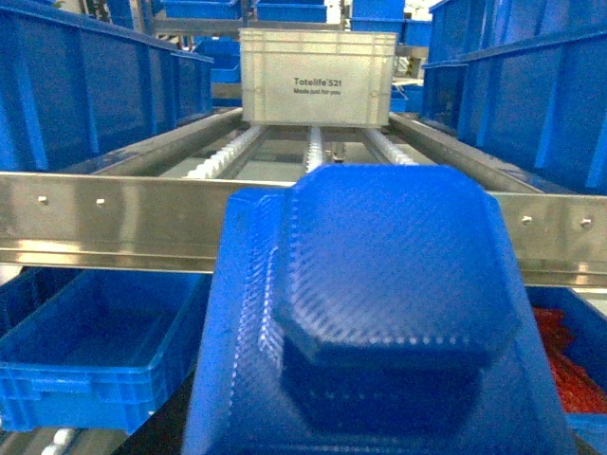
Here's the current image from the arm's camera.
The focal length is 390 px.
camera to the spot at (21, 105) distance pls 37.3 centimeters.
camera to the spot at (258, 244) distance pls 7.5 centimeters.
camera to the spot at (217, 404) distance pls 6.1 centimeters.
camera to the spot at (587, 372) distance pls 87.8 centimeters.
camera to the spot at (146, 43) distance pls 62.4 centimeters.
